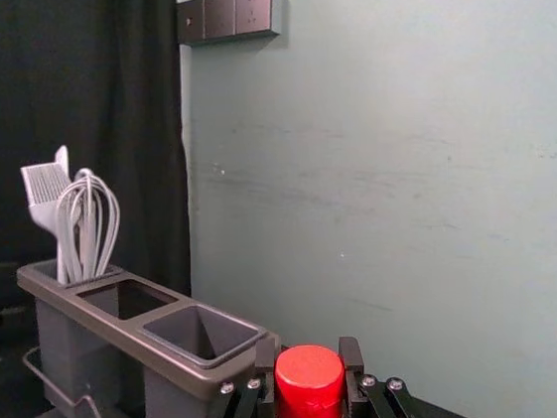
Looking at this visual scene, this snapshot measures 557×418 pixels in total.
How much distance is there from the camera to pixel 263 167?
86.5 cm

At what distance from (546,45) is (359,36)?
0.952 feet

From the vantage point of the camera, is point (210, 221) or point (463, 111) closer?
point (463, 111)

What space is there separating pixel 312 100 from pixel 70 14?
0.522m

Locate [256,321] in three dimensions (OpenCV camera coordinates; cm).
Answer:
(-5.2, 27.1, 94.5)

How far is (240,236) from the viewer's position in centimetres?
93.4

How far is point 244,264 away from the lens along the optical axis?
93.9 cm

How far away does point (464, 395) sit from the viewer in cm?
69.1

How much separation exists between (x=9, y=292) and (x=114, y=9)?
0.612 metres

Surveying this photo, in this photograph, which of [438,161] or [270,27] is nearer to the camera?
[438,161]

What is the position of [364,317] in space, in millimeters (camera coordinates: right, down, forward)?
(173, 216, 780)

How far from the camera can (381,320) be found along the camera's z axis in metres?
0.760

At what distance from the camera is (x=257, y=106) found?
0.850 metres

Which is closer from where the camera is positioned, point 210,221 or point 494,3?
point 494,3

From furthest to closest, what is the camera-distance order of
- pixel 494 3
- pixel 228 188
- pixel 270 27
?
pixel 228 188
pixel 270 27
pixel 494 3

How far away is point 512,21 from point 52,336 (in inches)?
27.50

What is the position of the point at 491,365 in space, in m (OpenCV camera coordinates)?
(0.363, 0.267, 0.658)

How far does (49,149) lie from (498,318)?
917mm

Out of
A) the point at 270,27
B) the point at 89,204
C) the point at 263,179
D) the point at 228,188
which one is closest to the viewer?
the point at 89,204

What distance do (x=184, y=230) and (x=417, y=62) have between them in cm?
64.8

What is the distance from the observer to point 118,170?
0.909m

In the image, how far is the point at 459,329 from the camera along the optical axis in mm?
679

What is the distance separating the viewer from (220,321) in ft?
0.837
